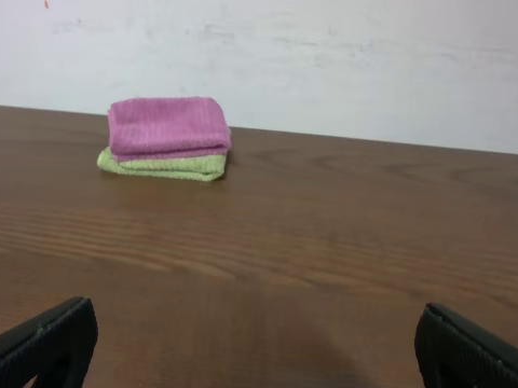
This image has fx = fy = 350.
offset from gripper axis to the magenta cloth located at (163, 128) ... Left by 12 cm; down by 5 cm.
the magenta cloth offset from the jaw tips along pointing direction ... 39 cm.
